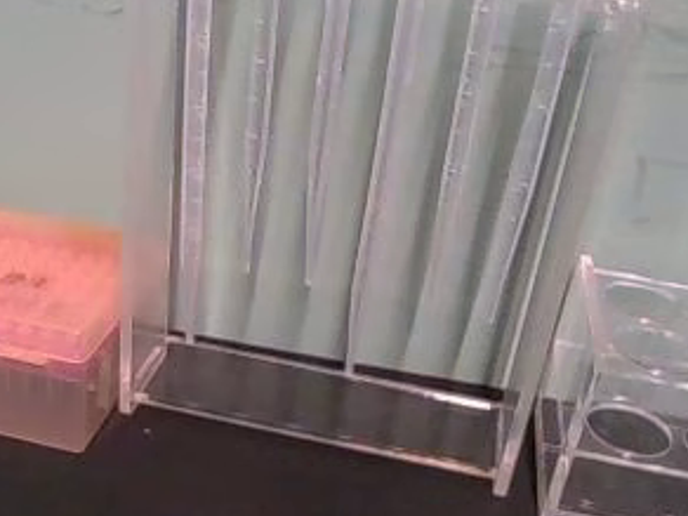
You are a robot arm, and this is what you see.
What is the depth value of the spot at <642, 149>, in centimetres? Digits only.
36.0

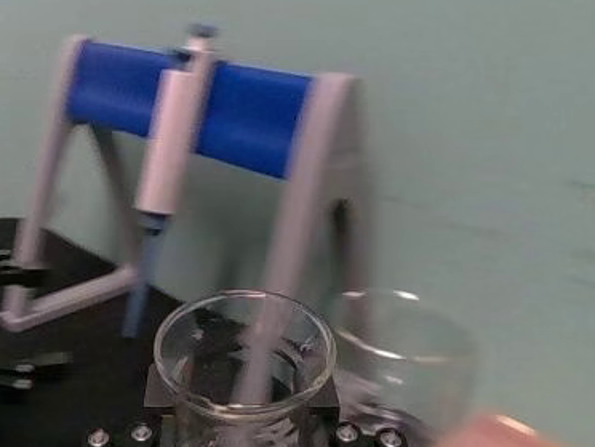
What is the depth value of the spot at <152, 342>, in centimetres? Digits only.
58.2

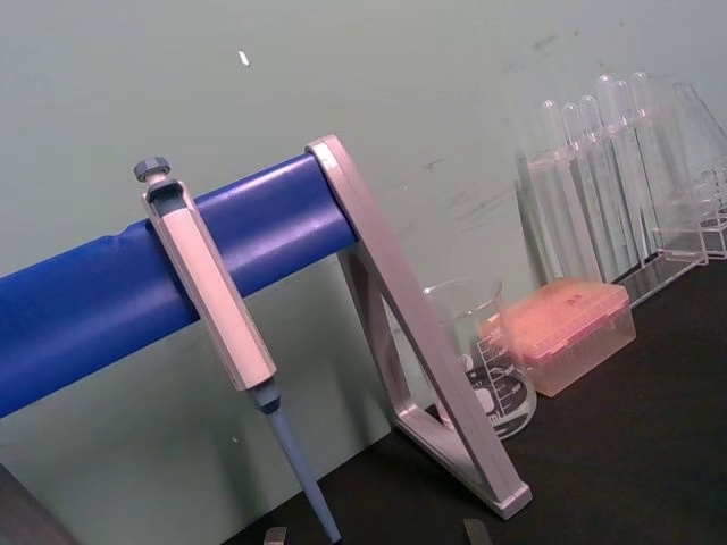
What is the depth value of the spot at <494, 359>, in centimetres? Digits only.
38.6

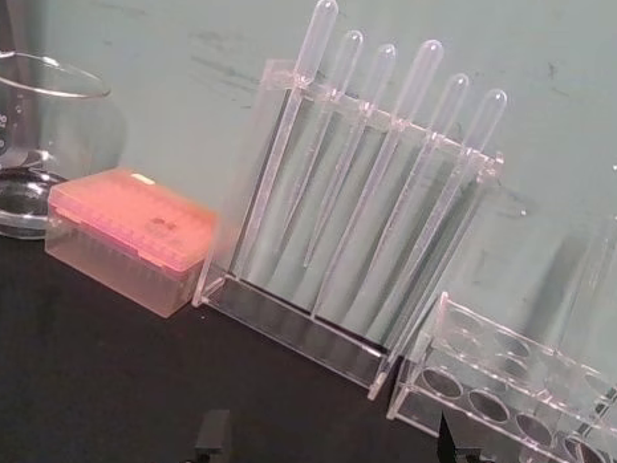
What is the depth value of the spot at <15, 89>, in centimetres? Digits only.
34.2

